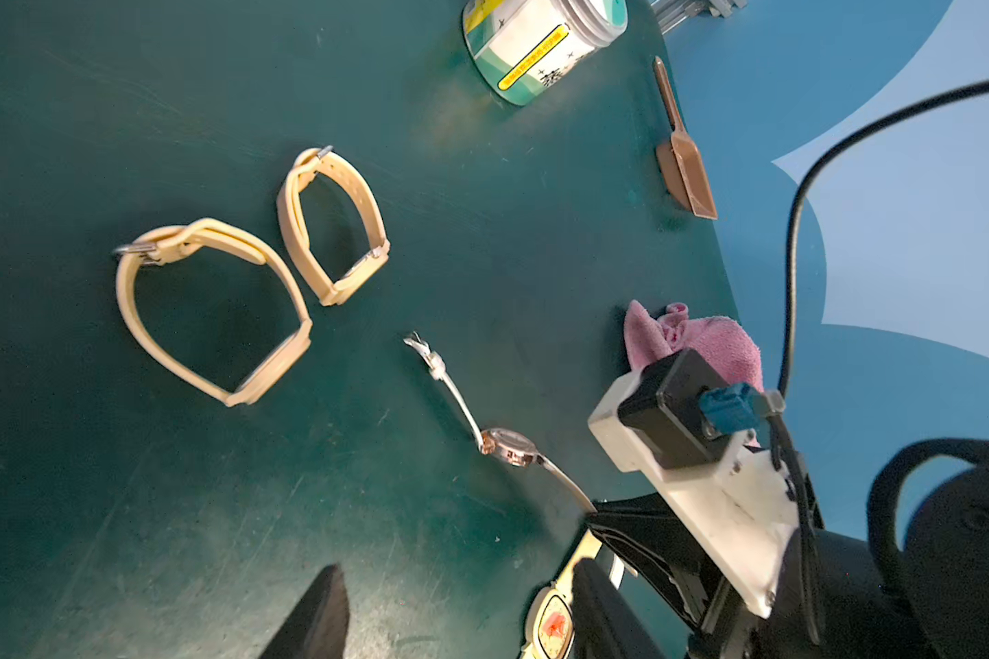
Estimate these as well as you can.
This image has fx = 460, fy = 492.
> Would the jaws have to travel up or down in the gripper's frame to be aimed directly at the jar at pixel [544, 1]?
The gripper should go up.
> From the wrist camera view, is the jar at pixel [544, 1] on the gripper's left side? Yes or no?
No
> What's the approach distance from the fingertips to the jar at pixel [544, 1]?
27.2 centimetres from the fingertips.
